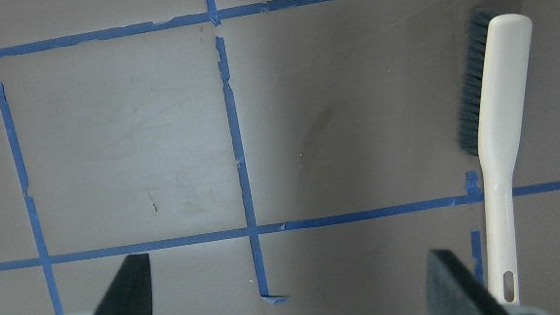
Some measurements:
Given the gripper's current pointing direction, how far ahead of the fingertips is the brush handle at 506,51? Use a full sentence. The approach depth from the fingertips to the brush handle at 506,51 is about 25.7 cm.
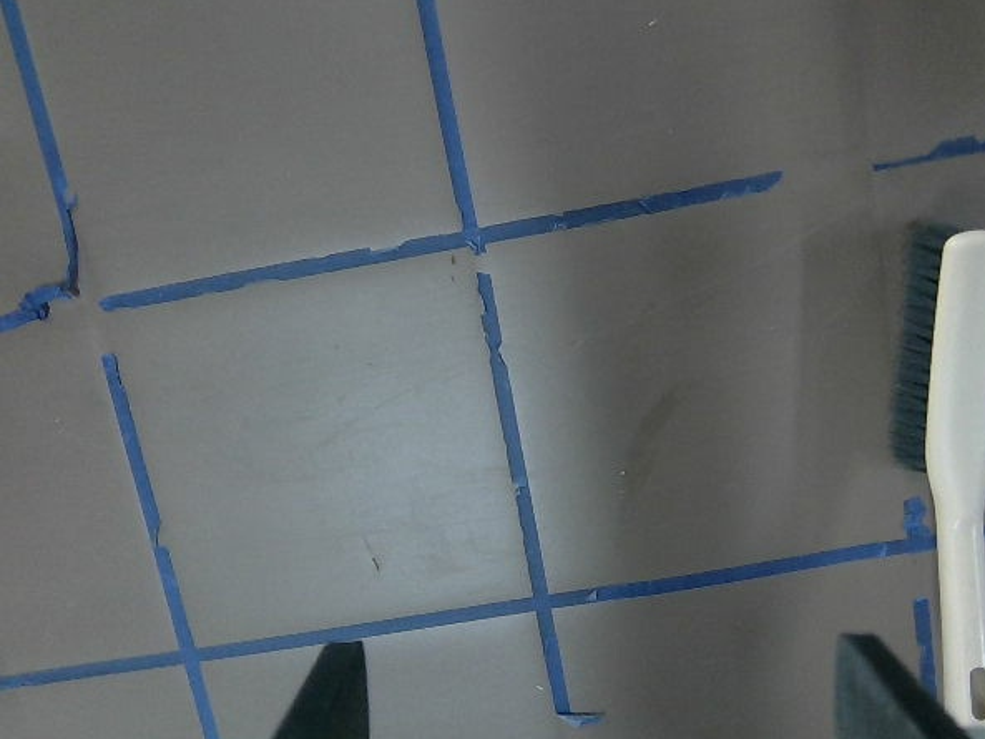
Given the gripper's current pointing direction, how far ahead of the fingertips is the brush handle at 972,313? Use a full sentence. The approach depth from the fingertips to the brush handle at 972,313 is about 25.8 cm.
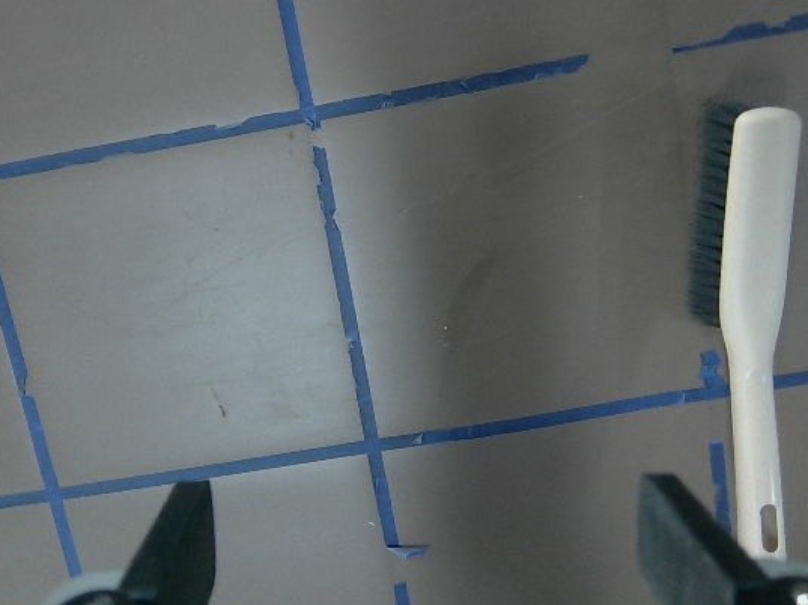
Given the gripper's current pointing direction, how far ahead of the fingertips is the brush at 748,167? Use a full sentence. The approach depth from the fingertips to the brush at 748,167 is about 25.9 cm.
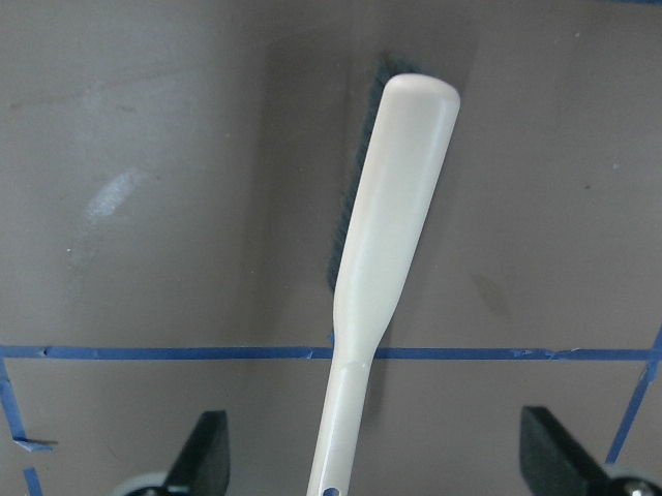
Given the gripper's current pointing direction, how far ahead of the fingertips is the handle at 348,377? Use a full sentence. The approach depth from the fingertips to the handle at 348,377 is about 11.9 cm.
